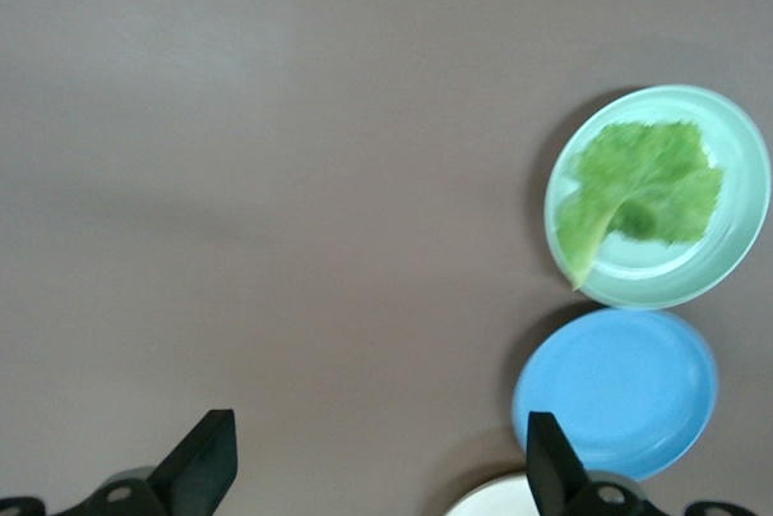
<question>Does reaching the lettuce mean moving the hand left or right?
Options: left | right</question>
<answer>right</answer>
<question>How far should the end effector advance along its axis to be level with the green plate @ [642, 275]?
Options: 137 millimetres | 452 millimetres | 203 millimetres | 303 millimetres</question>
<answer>303 millimetres</answer>
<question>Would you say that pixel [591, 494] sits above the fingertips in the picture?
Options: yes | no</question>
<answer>no</answer>
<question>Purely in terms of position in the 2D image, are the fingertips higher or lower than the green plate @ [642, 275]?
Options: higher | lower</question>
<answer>lower</answer>
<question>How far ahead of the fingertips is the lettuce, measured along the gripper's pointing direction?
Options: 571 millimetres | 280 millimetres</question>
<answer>280 millimetres</answer>
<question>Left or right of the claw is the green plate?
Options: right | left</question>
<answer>right</answer>
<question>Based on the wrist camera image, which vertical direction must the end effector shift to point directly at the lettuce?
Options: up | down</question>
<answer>up</answer>
